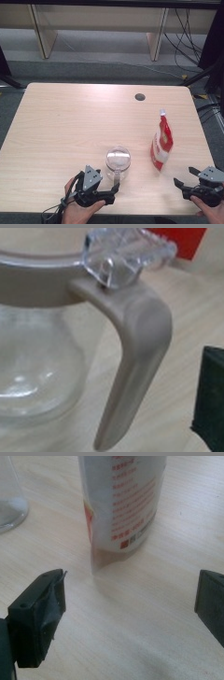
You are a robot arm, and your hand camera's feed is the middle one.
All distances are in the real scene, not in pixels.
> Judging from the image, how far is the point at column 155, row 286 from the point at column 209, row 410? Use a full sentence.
In the real scene, the point at column 155, row 286 and the point at column 209, row 410 are separated by 6.8 inches, point to point.
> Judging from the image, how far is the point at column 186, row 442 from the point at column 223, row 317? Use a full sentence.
In the real scene, the point at column 186, row 442 and the point at column 223, row 317 are separated by 4.0 inches, point to point.
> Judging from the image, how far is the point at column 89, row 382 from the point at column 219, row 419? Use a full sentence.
In the real scene, the point at column 89, row 382 and the point at column 219, row 419 are separated by 4.1 inches, point to point.
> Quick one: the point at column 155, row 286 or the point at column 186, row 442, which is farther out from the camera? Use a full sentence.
Depth comparison of the point at column 186, row 442 and the point at column 155, row 286: the farther is the point at column 155, row 286.
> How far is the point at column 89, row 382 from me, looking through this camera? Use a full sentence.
Seen from the camera, the point at column 89, row 382 lies at a depth of 7.6 inches.
